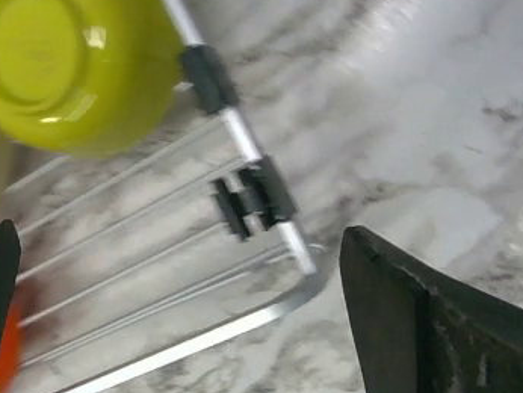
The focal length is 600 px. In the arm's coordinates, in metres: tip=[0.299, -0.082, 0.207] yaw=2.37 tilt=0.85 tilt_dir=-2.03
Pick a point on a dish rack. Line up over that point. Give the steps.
Dish rack: at (167, 248)
Spot straight below the gripper: (275, 189)
Offset right in the picture ≈ -0.086 m
Offset up in the picture ≈ -0.048 m
Picture right, in the arm's axes = (cos(yaw), sin(yaw)) = (cos(2.37), sin(2.37)) = (-0.717, 0.697)
Picture up, in the arm's axes = (-sin(yaw), cos(yaw)) = (-0.697, -0.717)
Move = offset right × picture right + offset up × picture up = -0.086 × (-0.717, 0.697) + (-0.048) × (-0.697, -0.717) = (0.095, -0.026) m
Target = tip + move = (0.299, -0.082) + (0.095, -0.026) = (0.394, -0.108) m
Length of the move = √(0.095² + (-0.026)²) = 0.098 m
Lined up to begin with (within 0.02 m)? 0.098 ≥ 0.02, so no
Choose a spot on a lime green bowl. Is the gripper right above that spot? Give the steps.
Lime green bowl: at (71, 46)
Spot straight below the gripper: (275, 189)
Offset right in the picture ≈ -0.088 m
Offset up in the picture ≈ 0.064 m
Picture right, in the arm's axes = (cos(yaw), sin(yaw)) = (cos(2.37), sin(2.37)) = (-0.717, 0.697)
Picture up, in the arm's axes = (-sin(yaw), cos(yaw)) = (-0.697, -0.717)
Move = offset right × picture right + offset up × picture up = -0.088 × (-0.717, 0.697) + 0.064 × (-0.697, -0.717) = (0.018, -0.107) m
Target = tip + move = (0.299, -0.082) + (0.018, -0.107) = (0.317, -0.189) m
Length of the move = √(0.018² + (-0.107)²) = 0.109 m
Lined up (within 0.02 m)? 0.109 ≥ 0.02, so no
